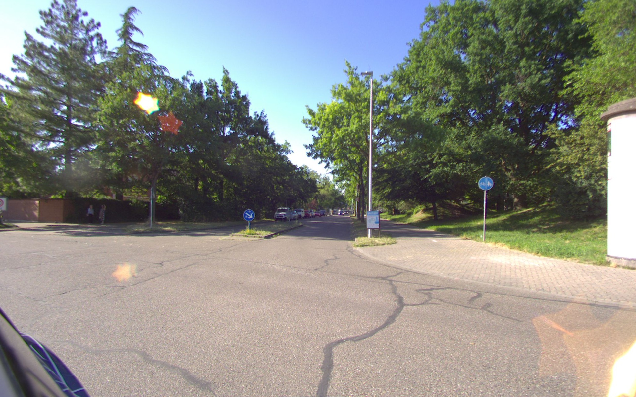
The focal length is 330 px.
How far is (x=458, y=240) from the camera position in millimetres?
16507

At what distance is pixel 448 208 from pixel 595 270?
33814 millimetres

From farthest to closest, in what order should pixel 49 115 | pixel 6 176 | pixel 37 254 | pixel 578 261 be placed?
pixel 49 115, pixel 6 176, pixel 37 254, pixel 578 261

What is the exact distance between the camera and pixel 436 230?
23.8 m

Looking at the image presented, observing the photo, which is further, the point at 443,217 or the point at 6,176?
the point at 443,217

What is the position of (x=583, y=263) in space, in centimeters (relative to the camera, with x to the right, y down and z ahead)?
(731, 172, 892)

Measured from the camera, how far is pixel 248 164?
41.5 m

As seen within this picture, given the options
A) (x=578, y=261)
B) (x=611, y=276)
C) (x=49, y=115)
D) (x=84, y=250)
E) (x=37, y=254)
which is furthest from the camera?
(x=49, y=115)

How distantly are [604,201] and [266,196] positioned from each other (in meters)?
34.4

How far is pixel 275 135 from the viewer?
123 ft

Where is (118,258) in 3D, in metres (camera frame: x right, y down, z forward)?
(-5.73, 1.75, 9.72)

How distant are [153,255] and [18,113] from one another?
25.2 metres

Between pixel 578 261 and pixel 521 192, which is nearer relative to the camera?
pixel 578 261

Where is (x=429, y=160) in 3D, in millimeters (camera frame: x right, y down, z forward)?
(9907, -3047, 28214)

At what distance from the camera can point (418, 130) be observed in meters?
20.5

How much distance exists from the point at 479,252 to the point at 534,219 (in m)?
13.4

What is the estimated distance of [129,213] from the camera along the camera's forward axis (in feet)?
113

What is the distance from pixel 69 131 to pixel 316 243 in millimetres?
22980

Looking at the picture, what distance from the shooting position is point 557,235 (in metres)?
16.2

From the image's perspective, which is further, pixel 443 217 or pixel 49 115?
pixel 443 217

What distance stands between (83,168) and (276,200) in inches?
1060

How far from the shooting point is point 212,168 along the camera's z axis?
30.5 m

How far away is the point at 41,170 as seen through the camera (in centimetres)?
2533
